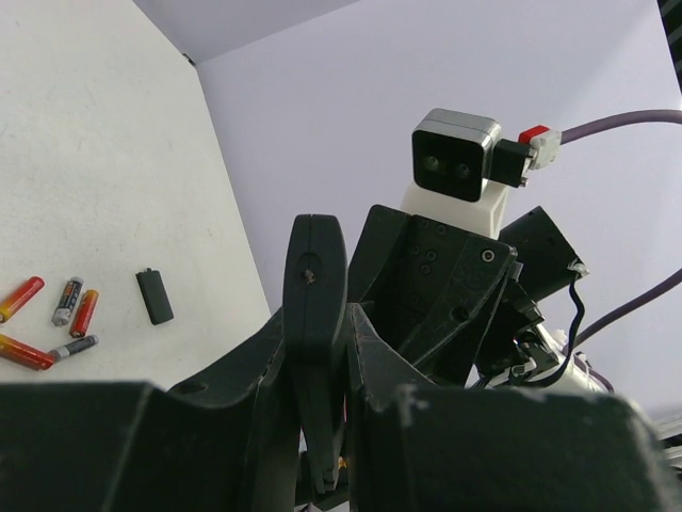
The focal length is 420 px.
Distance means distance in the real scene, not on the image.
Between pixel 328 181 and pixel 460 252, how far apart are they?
0.668 metres

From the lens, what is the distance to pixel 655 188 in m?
0.785

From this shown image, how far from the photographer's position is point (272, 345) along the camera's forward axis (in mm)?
100

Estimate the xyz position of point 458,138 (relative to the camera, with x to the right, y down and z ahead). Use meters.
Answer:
(0.061, -0.062, 0.211)

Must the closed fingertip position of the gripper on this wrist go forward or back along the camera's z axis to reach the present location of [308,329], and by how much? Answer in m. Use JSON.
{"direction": "back", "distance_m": 0.066}

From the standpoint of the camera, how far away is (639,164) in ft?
2.590

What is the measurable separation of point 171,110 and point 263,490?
703 mm

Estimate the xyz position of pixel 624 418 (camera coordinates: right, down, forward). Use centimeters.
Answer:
(2.3, 1.3, 3.3)

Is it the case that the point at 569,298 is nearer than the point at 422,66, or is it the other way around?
the point at 569,298

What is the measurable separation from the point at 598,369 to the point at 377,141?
0.621m

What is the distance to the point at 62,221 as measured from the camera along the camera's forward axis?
13.75 inches

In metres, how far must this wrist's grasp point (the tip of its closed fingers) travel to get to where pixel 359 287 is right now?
0.072

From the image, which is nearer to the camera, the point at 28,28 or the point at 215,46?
the point at 28,28

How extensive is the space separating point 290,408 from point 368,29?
926mm

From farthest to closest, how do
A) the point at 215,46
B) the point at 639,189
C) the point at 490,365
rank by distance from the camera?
the point at 215,46 → the point at 639,189 → the point at 490,365

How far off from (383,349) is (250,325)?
0.634 metres

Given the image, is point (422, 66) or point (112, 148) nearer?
point (112, 148)

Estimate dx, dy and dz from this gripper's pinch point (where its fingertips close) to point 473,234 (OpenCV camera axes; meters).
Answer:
(0.075, -0.031, 0.067)

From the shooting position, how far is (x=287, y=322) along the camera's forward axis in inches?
3.33

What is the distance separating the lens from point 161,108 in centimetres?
62.8

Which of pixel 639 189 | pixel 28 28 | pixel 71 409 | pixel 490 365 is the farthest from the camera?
pixel 639 189

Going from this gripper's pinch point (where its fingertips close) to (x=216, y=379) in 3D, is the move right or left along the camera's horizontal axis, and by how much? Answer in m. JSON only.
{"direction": "left", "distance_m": 0.018}

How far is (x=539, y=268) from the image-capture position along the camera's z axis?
272 mm

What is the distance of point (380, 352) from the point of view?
9.6cm

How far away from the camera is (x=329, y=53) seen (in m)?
0.872

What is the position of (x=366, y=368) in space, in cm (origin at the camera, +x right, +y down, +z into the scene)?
(0.6, 2.2, 8.6)

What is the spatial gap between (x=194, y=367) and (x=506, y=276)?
388 millimetres
